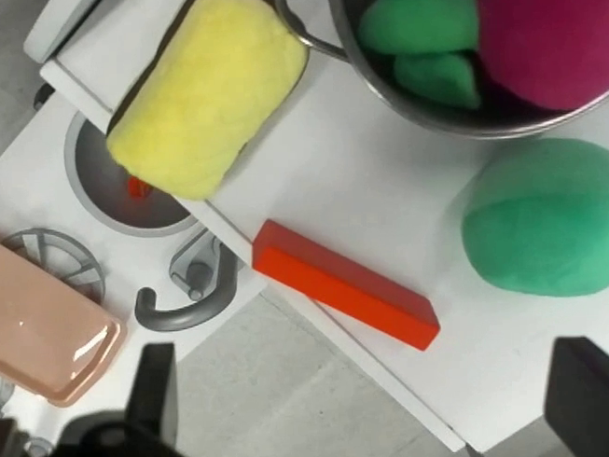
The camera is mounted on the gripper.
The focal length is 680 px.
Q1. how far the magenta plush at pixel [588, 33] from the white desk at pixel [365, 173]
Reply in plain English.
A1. Around 11.6 centimeters.

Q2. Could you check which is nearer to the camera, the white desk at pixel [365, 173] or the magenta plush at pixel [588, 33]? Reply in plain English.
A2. The magenta plush, by the look of it.

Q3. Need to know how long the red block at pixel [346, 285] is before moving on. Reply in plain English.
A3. close to 9.4 centimeters

